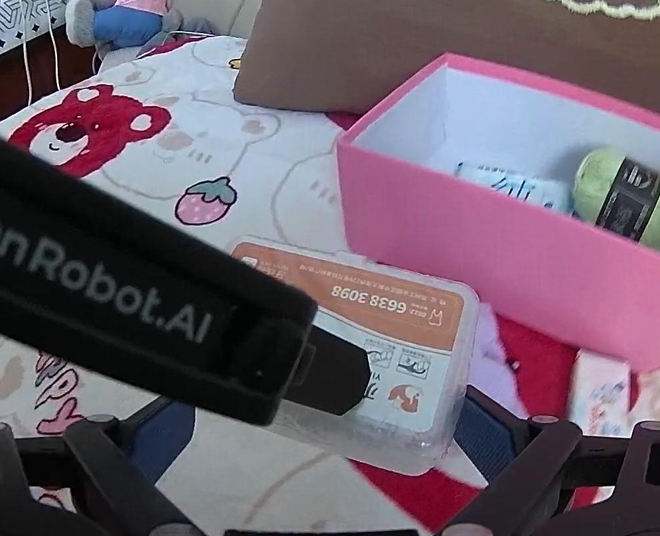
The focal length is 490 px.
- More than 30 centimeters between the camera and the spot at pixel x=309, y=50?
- Yes
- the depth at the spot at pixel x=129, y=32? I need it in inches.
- 38.3 inches
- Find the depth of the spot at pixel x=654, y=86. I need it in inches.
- 14.2 inches
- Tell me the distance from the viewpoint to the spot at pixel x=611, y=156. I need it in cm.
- 37.6 centimeters
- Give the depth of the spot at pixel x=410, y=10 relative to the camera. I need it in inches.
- 18.7 inches
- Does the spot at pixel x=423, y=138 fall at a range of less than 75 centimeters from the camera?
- Yes
